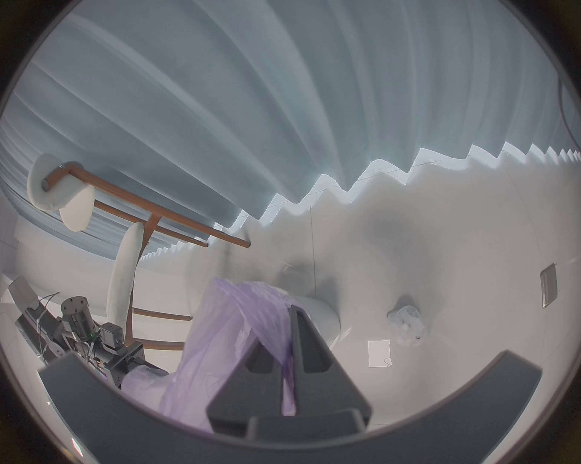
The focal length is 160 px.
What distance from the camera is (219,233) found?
56.1 centimetres

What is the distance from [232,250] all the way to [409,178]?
792mm

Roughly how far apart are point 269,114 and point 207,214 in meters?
0.498

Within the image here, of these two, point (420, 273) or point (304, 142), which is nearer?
point (420, 273)

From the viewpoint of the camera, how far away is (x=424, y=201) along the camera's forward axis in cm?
39.0

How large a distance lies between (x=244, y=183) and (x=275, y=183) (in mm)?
130

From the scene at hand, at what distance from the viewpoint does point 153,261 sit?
130.9 centimetres

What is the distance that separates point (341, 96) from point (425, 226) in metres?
0.411

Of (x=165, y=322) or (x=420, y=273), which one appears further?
(x=165, y=322)

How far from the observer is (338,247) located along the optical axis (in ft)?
1.600

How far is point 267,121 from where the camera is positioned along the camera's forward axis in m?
0.335

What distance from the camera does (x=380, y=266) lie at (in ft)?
1.314

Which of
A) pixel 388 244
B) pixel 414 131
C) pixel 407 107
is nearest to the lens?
pixel 407 107

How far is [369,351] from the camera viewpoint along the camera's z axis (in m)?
0.327

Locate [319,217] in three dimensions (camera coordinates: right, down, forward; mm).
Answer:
(110, -54, 563)

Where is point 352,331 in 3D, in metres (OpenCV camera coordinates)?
(0.177, 0.275, 0.373)

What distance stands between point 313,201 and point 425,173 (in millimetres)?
424

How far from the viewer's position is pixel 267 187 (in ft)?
2.015

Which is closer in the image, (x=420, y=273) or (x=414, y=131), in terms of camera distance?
(x=414, y=131)

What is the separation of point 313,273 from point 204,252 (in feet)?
2.228

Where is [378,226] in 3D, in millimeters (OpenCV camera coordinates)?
(276, -16, 444)

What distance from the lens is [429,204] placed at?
0.379m

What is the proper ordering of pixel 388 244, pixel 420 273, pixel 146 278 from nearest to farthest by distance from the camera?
pixel 420 273, pixel 388 244, pixel 146 278
